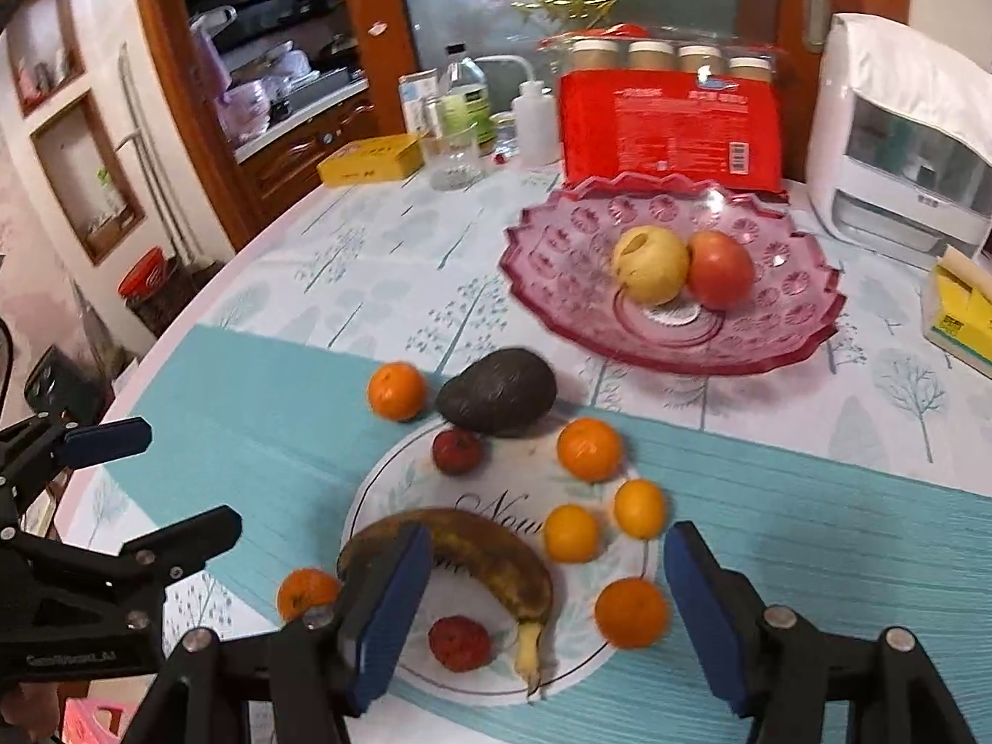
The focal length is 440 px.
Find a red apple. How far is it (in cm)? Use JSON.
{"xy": [721, 269], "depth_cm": 32.4}
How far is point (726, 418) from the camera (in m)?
0.302
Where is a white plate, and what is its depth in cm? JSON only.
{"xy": [401, 464], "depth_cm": 30.1}
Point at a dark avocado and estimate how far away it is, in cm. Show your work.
Pixel: (497, 391)
Edges: (457, 427), (547, 362)
Size in the image = √((547 − 457)² + (427 − 362)²) = 111 px
Physical size ≈ 7.2 cm
Depth = focal length × physical size ÷ size in the image = 440 × 7.2 ÷ 111 = 28.5 cm
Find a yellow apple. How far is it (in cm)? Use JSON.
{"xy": [650, 264], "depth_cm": 32.5}
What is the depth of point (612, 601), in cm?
21.1
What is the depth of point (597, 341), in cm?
26.3
